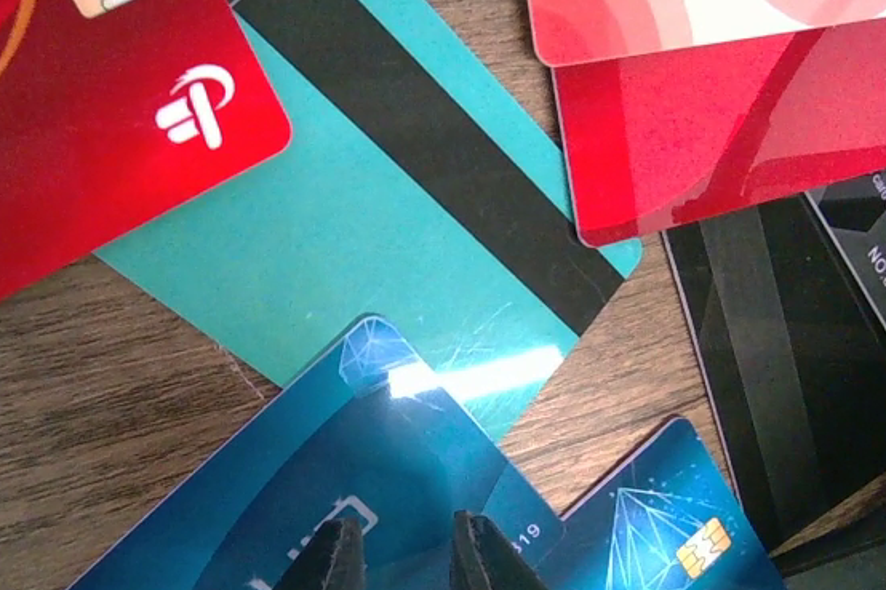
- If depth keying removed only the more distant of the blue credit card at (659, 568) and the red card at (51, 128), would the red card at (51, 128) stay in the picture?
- yes
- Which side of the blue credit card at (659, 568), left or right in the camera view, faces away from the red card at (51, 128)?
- right
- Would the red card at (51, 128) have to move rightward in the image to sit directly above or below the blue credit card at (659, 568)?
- yes
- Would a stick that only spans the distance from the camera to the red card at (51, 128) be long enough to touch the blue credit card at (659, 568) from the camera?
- no
